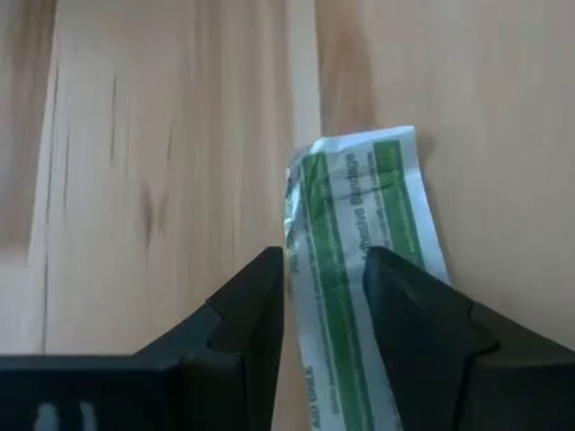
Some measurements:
gripper to the green-and-white strip packet seen at (362, 226) move?? left right up down fwd back
I need it in centimeters.
0.5 centimeters right, 1.7 centimeters up and 1.0 centimeters back
